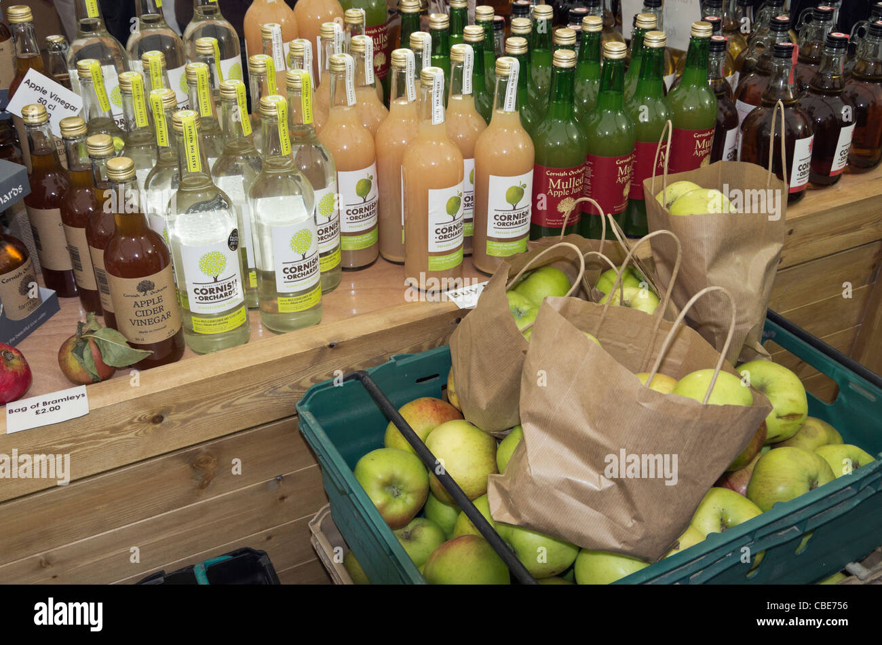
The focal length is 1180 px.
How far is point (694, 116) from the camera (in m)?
1.57
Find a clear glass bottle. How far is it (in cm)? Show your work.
Location: (205, 249)
Edge pixels: (185, 109), (219, 349)
Apparent size = √((219 - 185)² + (349 - 109)²) = 242 px
Actual size ≈ 26.1 cm
Depth = focal length × actual size / apparent size = 1180 × 26.1 / 242 = 127.3 cm
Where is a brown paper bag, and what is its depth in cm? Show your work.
Location: (615, 428)
Edge pixels: (588, 547), (641, 314)
Apparent size = √((641 - 588)² + (547 - 314)²) = 239 px
Actual size ≈ 22.9 cm
Depth = focal length × actual size / apparent size = 1180 × 22.9 / 239 = 113.1 cm
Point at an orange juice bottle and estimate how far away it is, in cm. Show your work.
Location: (433, 196)
Edge pixels: (431, 67), (433, 289)
Apparent size = √((433 - 431)² + (289 - 67)²) = 222 px
Actual size ≈ 26.4 cm
Depth = focal length × actual size / apparent size = 1180 × 26.4 / 222 = 140.3 cm
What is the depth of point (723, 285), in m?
1.31
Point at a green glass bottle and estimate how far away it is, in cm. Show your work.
Location: (647, 128)
Edge pixels: (635, 235), (656, 31)
Apparent size = √((656 - 635)² + (235 - 31)²) = 205 px
Actual size ≈ 26.9 cm
Depth = focal length × actual size / apparent size = 1180 × 26.9 / 205 = 154.8 cm
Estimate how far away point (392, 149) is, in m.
1.46
